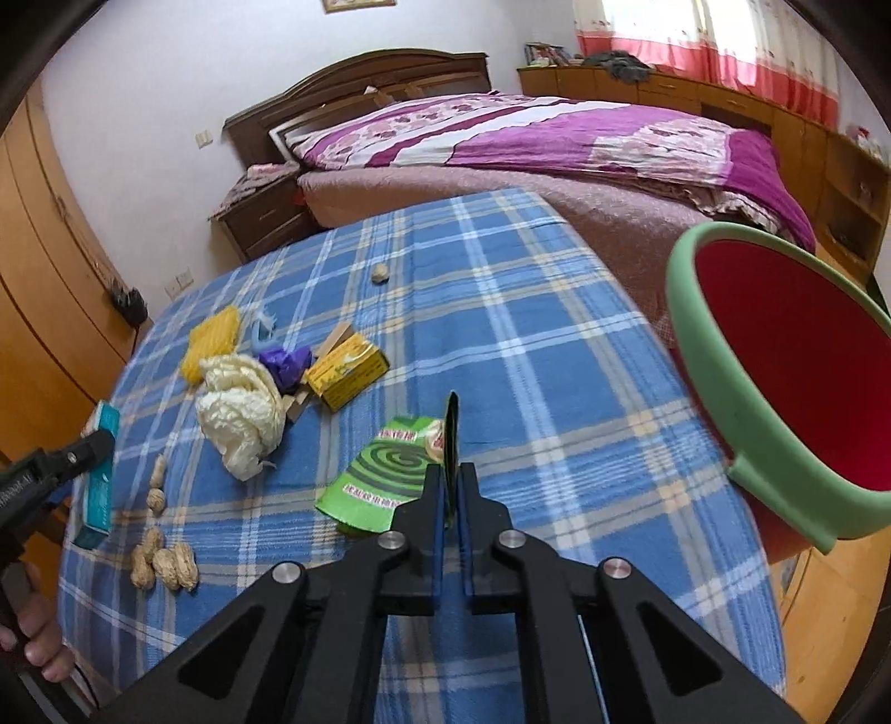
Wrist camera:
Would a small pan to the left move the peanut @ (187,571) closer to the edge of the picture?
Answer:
no
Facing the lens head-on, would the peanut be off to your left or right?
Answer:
right
